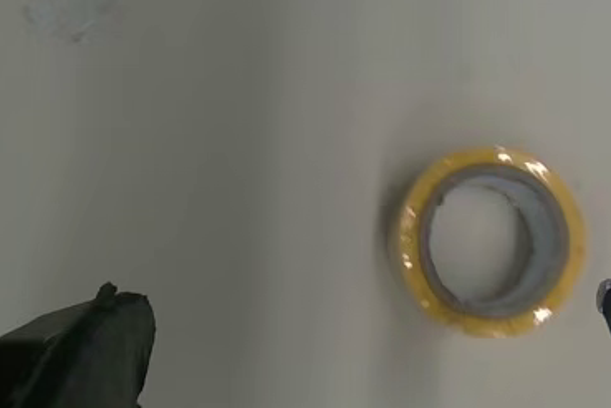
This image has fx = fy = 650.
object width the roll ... 1.7 inches
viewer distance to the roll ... 6.2 inches
